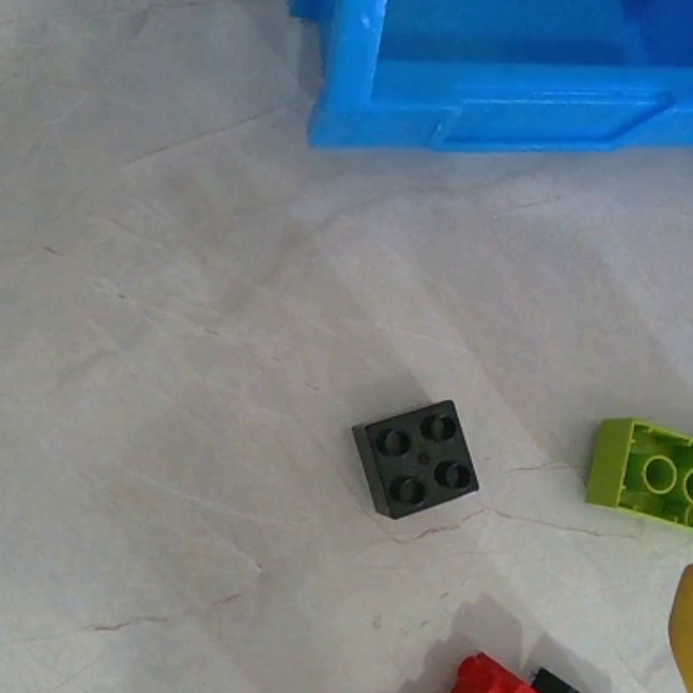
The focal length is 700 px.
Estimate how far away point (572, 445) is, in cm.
25.8
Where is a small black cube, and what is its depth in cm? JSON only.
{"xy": [417, 454], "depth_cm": 22.8}
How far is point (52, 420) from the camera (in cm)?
22.5
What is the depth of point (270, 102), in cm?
25.4
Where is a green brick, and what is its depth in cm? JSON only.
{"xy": [658, 472], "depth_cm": 24.6}
